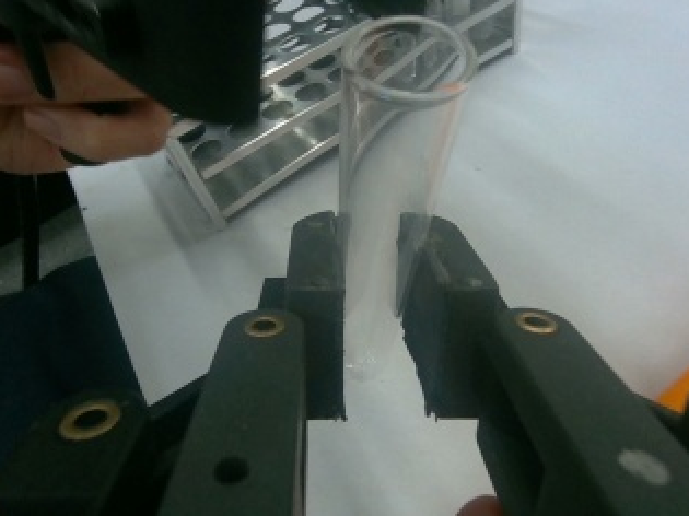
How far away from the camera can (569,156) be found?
0.262 m

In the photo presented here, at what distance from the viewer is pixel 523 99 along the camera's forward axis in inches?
11.83

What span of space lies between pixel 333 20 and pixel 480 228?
0.462 feet

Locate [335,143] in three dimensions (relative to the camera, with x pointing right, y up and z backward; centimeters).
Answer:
(-0.5, 7.1, -29.3)

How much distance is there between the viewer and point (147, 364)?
0.766ft

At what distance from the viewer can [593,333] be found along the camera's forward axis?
0.640 feet

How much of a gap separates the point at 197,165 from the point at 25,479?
0.730 ft

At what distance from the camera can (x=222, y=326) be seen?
23.9cm

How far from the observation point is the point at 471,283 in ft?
0.258

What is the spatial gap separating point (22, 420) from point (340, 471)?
0.672 feet

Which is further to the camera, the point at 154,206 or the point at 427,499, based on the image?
the point at 154,206

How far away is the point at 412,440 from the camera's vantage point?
183 mm

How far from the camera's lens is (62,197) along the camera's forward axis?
1.323 metres

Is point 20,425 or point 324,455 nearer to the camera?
point 324,455

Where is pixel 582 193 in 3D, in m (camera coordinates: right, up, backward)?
(0.121, 0.033, -0.243)

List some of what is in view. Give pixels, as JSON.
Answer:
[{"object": "clear tube", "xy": [399, 193]}]

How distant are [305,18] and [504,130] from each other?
134 millimetres

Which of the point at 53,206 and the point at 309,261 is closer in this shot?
the point at 309,261
